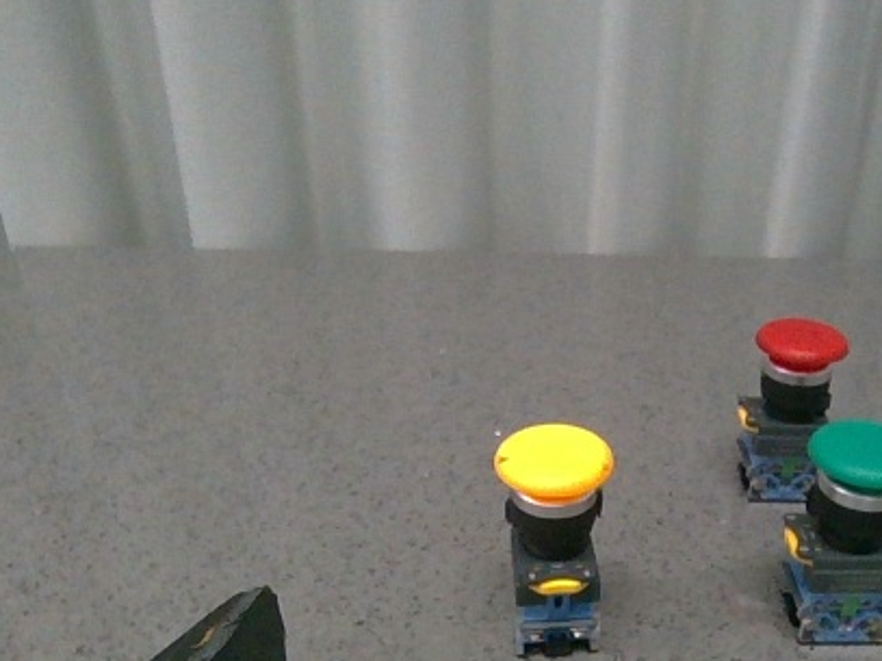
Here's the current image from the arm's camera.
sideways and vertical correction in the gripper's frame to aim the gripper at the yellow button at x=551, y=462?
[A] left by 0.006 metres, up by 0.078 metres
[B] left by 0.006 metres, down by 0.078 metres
B

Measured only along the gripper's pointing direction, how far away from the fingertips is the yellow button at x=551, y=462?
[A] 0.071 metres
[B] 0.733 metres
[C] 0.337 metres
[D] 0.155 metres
D

